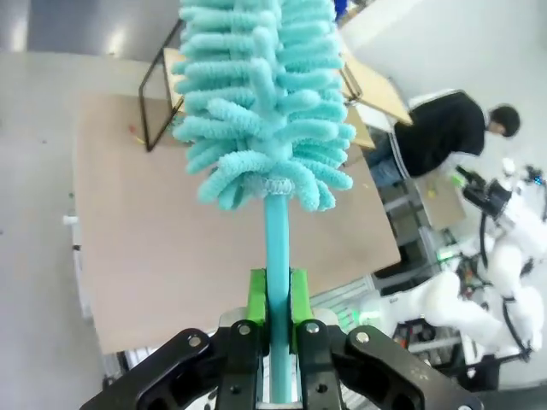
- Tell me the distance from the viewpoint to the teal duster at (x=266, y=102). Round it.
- 0.1 metres
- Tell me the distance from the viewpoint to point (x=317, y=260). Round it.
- 0.9 metres
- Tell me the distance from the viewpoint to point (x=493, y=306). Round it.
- 2.5 metres
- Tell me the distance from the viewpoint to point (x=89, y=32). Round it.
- 1.6 metres
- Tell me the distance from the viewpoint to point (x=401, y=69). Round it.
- 2.5 metres
